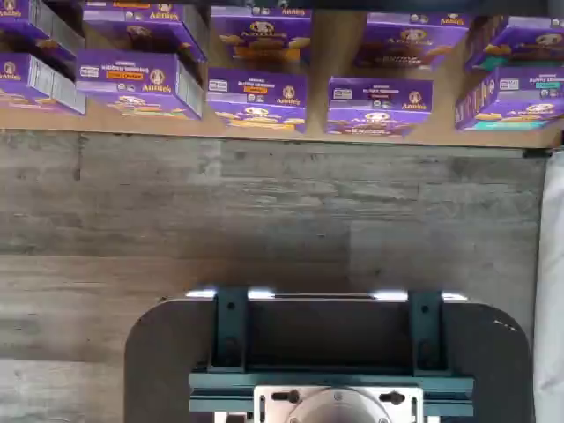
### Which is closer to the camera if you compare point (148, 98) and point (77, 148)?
point (148, 98)

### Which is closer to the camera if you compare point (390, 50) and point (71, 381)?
point (390, 50)

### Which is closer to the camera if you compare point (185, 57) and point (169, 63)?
point (169, 63)

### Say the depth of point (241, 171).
39.2 inches

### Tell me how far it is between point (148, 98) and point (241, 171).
11.0 inches

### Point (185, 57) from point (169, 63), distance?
7.1 inches

